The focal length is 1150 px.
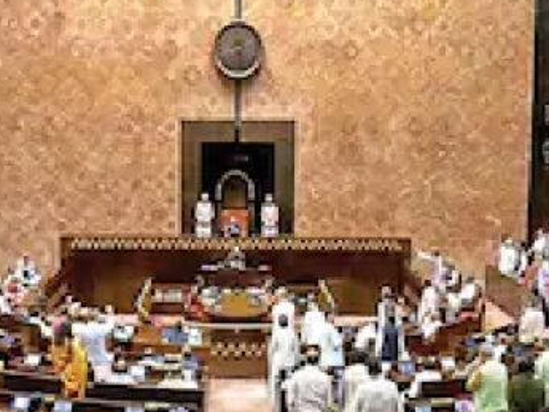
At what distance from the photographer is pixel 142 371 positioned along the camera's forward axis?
1281cm

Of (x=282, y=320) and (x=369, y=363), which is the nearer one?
(x=369, y=363)

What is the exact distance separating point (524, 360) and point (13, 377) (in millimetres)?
5378

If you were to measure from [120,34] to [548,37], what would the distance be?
823 cm

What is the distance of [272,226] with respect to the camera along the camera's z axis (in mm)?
22243

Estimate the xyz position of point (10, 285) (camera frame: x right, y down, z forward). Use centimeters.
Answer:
(-404, 122, 1747)

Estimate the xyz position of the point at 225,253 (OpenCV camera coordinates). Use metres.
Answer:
(-0.87, 0.84, 20.31)

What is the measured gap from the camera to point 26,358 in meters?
13.6

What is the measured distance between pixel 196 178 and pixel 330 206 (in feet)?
8.76

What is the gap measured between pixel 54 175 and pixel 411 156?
6.88 meters

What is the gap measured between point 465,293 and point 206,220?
262 inches

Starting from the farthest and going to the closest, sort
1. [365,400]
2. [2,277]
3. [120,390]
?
[2,277]
[120,390]
[365,400]

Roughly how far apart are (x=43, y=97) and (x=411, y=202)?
735cm

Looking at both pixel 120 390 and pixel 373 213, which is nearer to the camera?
pixel 120 390

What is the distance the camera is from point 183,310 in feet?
60.1

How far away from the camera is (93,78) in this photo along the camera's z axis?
71.5 feet

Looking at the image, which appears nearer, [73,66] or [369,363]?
[369,363]

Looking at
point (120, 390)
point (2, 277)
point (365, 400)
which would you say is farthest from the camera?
point (2, 277)

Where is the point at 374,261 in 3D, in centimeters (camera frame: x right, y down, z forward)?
(177, 98, 2049)

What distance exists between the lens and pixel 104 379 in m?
12.4

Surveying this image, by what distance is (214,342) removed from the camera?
15553mm

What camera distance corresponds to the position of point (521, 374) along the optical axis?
34.8 feet

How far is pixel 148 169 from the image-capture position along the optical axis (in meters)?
22.2
